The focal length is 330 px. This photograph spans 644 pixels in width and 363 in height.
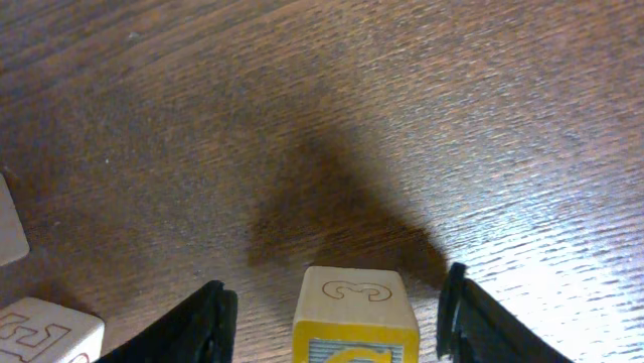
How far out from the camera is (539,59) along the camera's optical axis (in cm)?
9.1

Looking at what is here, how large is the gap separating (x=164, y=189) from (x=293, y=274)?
0.165 feet

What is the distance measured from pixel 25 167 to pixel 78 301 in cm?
4.9

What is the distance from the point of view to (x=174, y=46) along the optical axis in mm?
98

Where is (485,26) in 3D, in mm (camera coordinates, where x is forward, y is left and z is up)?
(91, -47, 43)

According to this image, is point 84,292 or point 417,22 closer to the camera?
point 417,22

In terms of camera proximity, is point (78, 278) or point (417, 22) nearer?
point (417, 22)

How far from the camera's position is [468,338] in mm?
77

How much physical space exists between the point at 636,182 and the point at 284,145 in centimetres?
10.4

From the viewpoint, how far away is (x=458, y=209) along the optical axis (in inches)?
3.91

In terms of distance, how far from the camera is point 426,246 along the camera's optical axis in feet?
0.335

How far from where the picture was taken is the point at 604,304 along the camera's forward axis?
0.101 meters

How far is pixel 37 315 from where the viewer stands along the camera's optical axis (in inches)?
4.22

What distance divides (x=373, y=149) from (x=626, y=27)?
0.075 metres

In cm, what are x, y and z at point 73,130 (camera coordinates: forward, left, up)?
(10.5, 7.9, 1.6)

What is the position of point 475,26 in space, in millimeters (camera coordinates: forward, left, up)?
(91, -44, 43)

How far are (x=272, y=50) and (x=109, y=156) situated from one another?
63 millimetres

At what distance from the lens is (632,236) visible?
0.097 m

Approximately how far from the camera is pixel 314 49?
9.5 centimetres

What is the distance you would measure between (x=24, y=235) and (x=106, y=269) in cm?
3.0
